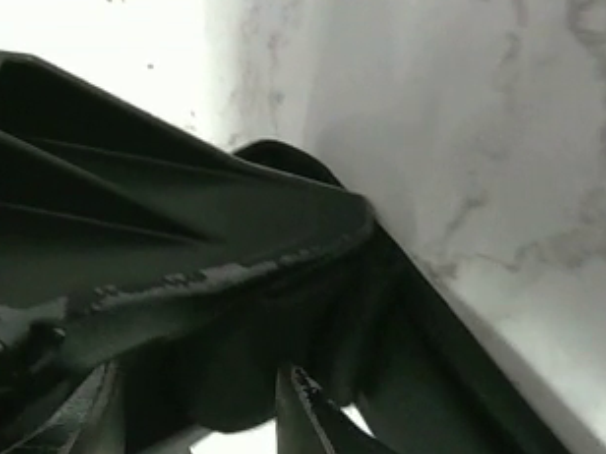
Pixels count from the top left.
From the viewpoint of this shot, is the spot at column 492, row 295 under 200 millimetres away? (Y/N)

Y

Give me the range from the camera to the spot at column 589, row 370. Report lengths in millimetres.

126 millimetres

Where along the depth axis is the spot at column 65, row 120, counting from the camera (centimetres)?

14.8 centimetres

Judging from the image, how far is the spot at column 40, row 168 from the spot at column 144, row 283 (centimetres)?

2.9 centimetres

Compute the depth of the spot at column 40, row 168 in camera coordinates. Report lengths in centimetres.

13.1 centimetres

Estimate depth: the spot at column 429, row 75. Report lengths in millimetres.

140 millimetres

